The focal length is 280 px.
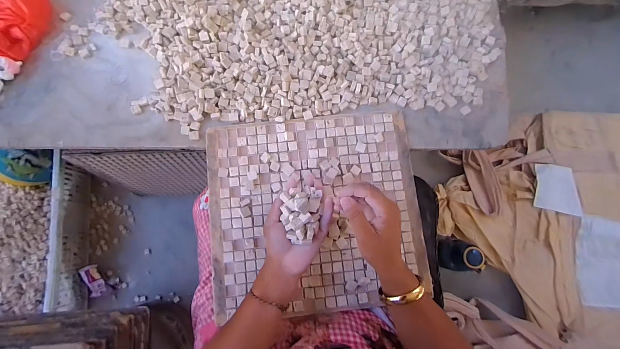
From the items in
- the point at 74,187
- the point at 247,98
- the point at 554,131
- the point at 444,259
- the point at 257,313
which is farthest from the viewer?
the point at 554,131

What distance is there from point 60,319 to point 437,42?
0.867 meters

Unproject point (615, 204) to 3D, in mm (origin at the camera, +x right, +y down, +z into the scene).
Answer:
(1174, 115, 1077)

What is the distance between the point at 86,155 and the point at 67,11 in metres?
0.305

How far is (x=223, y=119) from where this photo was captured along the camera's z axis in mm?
511

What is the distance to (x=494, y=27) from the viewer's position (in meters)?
0.550

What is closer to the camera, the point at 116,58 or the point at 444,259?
the point at 116,58

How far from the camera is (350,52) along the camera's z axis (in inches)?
19.83

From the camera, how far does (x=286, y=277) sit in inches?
14.63

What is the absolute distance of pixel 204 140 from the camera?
0.507 metres

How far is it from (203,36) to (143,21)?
0.426 ft

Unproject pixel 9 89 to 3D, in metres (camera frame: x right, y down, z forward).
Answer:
(-0.554, -0.156, 0.516)

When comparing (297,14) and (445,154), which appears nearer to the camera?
(297,14)

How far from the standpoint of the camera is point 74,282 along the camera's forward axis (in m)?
0.850

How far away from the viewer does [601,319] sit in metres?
0.847

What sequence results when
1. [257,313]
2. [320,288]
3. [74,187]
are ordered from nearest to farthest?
[257,313] < [320,288] < [74,187]

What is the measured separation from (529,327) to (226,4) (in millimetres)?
1159

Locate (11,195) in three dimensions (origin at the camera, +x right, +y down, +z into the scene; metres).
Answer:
(-0.885, 0.061, 0.831)

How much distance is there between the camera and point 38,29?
53.6cm

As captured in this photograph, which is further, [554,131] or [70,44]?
[554,131]

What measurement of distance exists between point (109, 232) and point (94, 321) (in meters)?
0.520

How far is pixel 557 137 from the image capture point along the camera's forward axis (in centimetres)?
104.5

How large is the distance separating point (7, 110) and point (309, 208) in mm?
588
